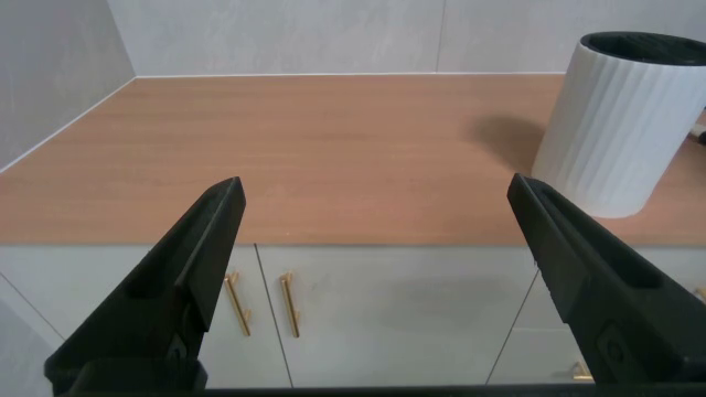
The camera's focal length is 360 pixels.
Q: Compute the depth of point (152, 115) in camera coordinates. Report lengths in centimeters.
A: 75.1 cm.
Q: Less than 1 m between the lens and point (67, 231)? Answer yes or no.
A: Yes.
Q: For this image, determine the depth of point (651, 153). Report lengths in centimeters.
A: 39.6 cm.
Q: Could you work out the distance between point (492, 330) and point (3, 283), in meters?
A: 0.774 m.
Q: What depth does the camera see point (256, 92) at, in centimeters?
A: 83.7 cm.
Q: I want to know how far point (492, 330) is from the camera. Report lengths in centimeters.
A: 61.1 cm.
